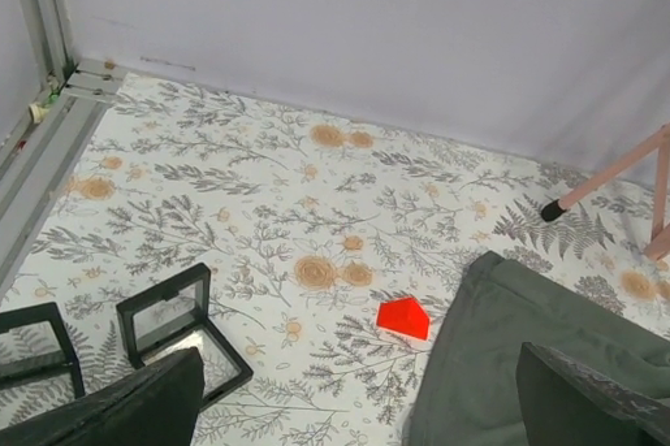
Operator: Distance, please: fingertips to the black holder at <30, 369>.
(A) 14 inches
(B) 8 inches
Robot: A
